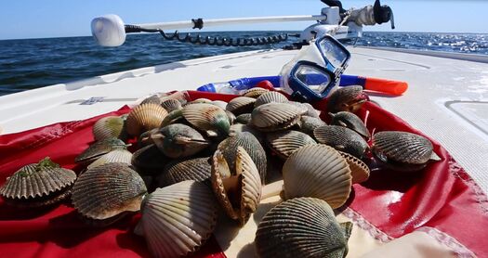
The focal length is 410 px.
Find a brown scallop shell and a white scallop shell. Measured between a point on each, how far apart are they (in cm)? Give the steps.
Brown scallop shell: at (108, 191), depth ≈ 37.9 cm
White scallop shell: at (317, 174), depth ≈ 38.0 cm
Gap across the image ≈ 19.3 cm
Depth gap = 38.0 - 37.9 = 0.1 cm
Total distance = √(gap across the image² + depth gap²) = √(19.3² + 0.1²) = 19.3 cm
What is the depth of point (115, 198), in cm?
37.6
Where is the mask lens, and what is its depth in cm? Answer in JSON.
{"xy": [313, 78], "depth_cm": 68.6}
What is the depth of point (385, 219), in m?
0.390
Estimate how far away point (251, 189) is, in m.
0.360
